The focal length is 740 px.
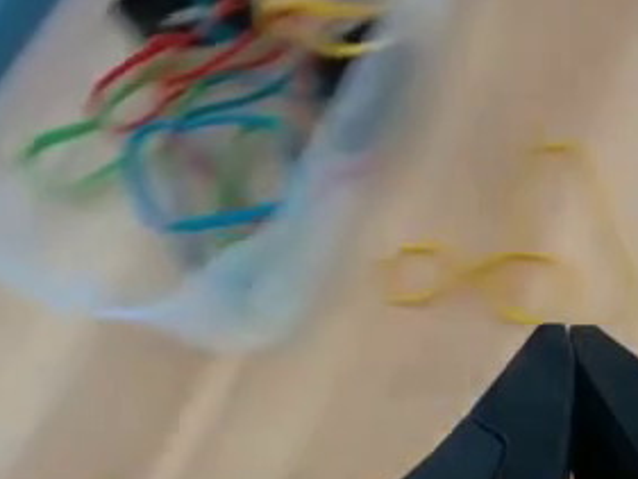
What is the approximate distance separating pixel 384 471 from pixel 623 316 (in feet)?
0.302

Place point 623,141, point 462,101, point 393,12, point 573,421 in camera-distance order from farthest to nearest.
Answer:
point 393,12
point 462,101
point 623,141
point 573,421

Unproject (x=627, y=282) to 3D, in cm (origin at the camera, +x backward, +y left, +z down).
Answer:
(-23.4, -10.4, 1.5)

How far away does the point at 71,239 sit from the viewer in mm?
295

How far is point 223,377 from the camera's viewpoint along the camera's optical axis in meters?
0.258

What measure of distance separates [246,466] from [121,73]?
16.6 centimetres

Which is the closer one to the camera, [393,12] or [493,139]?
[493,139]

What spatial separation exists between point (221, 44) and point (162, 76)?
0.028 metres

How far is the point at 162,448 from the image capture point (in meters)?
0.254

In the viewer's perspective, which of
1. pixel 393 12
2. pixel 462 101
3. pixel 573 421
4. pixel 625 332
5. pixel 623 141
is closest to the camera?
pixel 573 421

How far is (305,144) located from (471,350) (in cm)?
10.0

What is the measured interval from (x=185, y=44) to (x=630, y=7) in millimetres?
176

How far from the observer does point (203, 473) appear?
0.812ft

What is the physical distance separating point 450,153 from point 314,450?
0.115 m

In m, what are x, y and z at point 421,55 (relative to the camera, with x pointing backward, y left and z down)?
(-0.289, -0.041, -0.073)

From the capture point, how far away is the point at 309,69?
0.283 metres

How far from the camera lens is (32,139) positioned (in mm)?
318

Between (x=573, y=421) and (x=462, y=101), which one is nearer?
(x=573, y=421)

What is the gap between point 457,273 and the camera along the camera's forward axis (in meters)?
0.251

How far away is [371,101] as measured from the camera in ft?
0.933

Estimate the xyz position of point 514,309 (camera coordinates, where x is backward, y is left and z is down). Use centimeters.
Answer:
(-24.1, -6.6, 2.4)

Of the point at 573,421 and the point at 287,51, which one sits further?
the point at 287,51

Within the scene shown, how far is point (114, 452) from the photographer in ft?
0.846
